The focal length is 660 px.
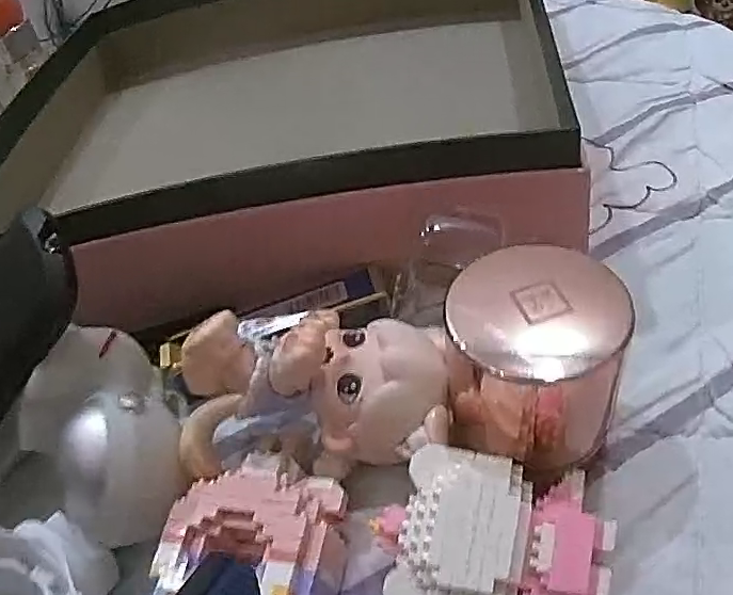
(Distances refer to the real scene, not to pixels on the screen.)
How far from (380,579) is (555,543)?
49mm

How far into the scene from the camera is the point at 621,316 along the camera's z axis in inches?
5.67

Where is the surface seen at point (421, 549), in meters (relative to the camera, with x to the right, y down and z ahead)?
(0.011, 0.056, 0.140)

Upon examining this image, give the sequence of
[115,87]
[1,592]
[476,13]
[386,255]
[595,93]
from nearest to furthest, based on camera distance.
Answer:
[1,592] → [386,255] → [595,93] → [476,13] → [115,87]

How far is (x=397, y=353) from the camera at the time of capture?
17.2 centimetres

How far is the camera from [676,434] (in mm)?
168

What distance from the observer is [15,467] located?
21.7cm

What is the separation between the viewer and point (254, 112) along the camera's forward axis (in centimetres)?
33.9

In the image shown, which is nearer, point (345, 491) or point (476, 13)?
point (345, 491)

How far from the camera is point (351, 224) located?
0.681 ft

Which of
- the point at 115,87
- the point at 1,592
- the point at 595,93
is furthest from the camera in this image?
the point at 115,87

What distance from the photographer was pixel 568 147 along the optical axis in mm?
183

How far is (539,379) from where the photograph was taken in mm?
136

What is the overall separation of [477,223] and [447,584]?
0.353 ft

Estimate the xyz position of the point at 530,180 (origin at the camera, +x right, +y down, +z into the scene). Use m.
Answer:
(0.048, -0.035, 0.190)

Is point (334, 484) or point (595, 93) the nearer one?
point (334, 484)

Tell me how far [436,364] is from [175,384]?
0.09 m

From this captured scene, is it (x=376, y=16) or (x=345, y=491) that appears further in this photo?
(x=376, y=16)

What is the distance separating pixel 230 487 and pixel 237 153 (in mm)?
189

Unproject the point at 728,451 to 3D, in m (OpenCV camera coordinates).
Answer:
(0.099, 0.042, 0.159)

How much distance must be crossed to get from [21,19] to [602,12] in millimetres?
1056

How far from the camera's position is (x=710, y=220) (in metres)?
0.22

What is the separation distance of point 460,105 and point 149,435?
0.21 m
